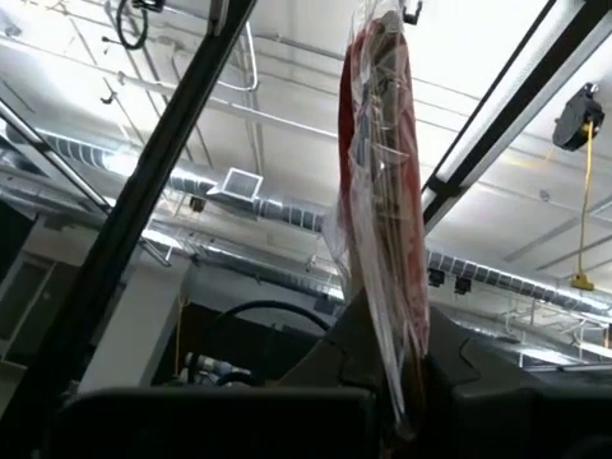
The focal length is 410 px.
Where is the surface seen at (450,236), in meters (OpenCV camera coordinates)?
(1.408, 0.070, 3.913)

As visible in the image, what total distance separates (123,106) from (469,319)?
3990 millimetres

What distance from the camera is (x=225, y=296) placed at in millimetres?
4943

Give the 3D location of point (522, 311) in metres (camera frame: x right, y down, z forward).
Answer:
(2.336, 0.891, 4.273)

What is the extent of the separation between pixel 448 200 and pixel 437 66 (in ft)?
2.554

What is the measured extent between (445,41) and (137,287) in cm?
423.2

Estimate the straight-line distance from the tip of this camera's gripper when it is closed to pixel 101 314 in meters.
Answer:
0.467

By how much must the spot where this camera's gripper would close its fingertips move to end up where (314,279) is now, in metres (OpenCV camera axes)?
(0.081, 0.546, 4.522)

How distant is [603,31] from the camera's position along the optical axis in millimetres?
1036

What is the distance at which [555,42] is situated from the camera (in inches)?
43.58

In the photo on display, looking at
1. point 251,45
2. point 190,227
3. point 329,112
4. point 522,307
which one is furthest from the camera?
point 190,227

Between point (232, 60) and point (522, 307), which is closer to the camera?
point (232, 60)

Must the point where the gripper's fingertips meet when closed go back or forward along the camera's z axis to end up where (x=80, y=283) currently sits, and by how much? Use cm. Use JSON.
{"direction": "forward", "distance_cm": 37.7}

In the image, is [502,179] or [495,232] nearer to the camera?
[502,179]

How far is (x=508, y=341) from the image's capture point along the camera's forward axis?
4.366 metres

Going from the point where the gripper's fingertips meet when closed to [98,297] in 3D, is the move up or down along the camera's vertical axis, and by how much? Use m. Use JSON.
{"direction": "down", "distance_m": 0.059}

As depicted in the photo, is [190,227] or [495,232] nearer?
[495,232]

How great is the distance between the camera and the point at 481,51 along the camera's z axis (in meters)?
2.066

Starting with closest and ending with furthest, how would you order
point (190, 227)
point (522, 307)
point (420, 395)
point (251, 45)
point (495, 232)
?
point (420, 395) → point (251, 45) → point (495, 232) → point (522, 307) → point (190, 227)

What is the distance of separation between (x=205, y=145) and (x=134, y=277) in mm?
2065

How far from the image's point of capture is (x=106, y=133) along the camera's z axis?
3945 millimetres

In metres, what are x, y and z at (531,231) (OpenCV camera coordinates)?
(1.938, 0.018, 3.404)

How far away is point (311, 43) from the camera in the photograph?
2419 millimetres

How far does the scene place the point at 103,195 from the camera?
14.285ft

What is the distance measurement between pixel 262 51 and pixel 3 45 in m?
2.068

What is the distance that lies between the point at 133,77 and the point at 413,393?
3478mm

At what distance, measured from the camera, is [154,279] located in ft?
16.419
